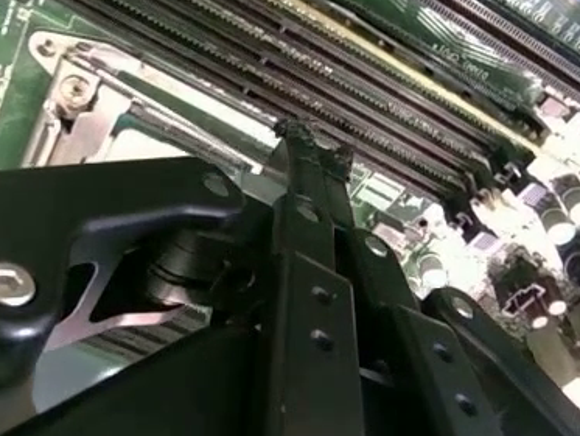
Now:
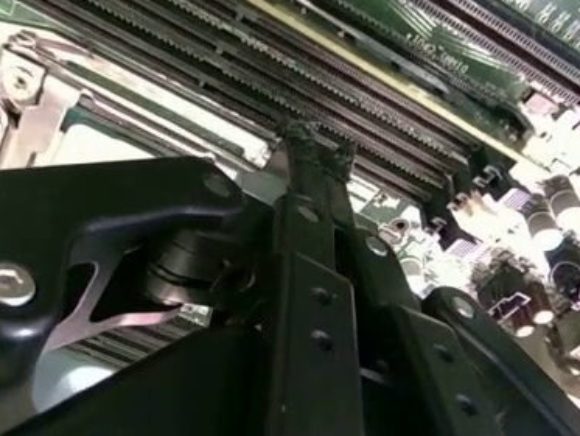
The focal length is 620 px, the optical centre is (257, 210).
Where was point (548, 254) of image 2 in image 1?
[560, 248]
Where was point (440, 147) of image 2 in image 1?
[462, 148]
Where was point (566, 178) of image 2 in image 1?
[576, 176]
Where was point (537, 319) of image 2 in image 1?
[551, 310]
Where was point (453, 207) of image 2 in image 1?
[475, 203]
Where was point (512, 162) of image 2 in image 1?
[530, 159]
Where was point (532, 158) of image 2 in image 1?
[552, 154]
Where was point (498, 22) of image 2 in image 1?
[518, 32]
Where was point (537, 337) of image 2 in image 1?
[550, 328]
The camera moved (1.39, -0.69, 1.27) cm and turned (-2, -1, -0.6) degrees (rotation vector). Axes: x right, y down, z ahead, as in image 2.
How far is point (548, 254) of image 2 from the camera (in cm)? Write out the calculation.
In image 1: (560, 248)
Lens distortion: small
With the camera's turn undone = (560, 248) rotated by (2, 1, 0.6) degrees = (573, 230)
Disparity in x = 573 - 548 = 25 px
Pixels from centre = 573 - 257 = 316 px
Depth = (focal length * move right - pixels from centre * move ahead) / disparity = (620 * 1.39 - 316 * 1.27) / 25 = (861.8 - 401.32) / 25 = 460.48 / 25 = 18.4 cm
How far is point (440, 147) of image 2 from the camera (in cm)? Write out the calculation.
In image 1: (462, 148)
Lens distortion: small
With the camera's turn undone = (462, 148) rotated by (2, 1, 0.6) degrees = (476, 128)
Disparity in x = 476 - 440 = 36 px
Pixels from centre = 476 - 257 = 219 px
Depth = (focal length * move right - pixels from centre * move ahead) / disparity = (620 * 1.39 - 219 * 1.27) / 36 = (861.8 - 278.13) / 36 = 583.67 / 36 = 16.2 cm
